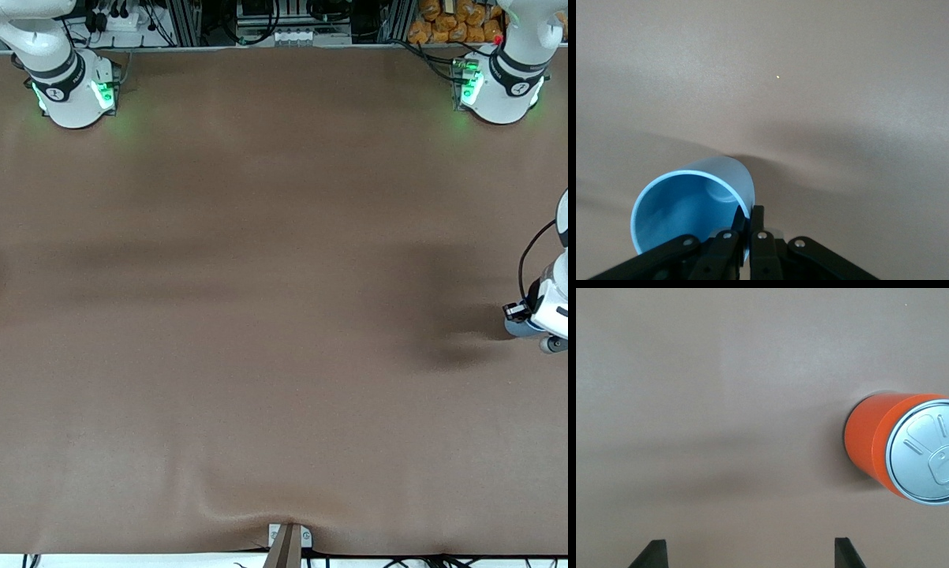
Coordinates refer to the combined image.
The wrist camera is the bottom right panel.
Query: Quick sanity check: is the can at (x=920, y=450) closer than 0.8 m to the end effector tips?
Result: yes
